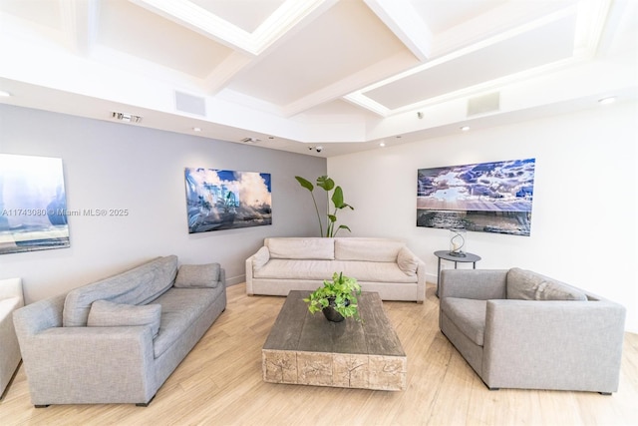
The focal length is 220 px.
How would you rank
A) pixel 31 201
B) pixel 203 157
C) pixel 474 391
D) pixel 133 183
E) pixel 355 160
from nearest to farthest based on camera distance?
pixel 474 391, pixel 31 201, pixel 133 183, pixel 203 157, pixel 355 160

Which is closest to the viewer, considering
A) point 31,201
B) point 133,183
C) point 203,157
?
point 31,201

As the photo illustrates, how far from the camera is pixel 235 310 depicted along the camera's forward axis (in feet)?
9.79

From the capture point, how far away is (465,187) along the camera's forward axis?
3.42m

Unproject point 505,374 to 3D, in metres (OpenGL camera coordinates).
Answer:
(1.41, -1.22, -1.68)

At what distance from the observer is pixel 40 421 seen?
150cm

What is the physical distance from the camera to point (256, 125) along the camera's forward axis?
316cm

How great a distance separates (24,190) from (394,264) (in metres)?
4.46

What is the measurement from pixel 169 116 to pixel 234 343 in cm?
259

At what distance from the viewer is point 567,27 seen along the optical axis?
69.8 inches

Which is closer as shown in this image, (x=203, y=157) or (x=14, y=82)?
(x=14, y=82)

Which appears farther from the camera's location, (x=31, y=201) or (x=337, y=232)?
(x=337, y=232)

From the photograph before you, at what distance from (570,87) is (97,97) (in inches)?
181

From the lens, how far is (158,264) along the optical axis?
262 cm

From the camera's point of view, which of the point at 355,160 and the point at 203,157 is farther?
the point at 355,160

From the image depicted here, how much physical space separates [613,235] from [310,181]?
4.38 meters

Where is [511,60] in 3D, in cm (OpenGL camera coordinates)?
(191, 151, -221)

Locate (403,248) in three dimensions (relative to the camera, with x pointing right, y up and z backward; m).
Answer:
(1.36, -0.58, -3.61)

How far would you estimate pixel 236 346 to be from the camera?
2.26 metres

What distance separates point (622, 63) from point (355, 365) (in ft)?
11.8

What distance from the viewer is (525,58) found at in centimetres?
218

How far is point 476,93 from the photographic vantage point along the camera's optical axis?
2799mm

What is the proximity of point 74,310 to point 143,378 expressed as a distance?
73 centimetres
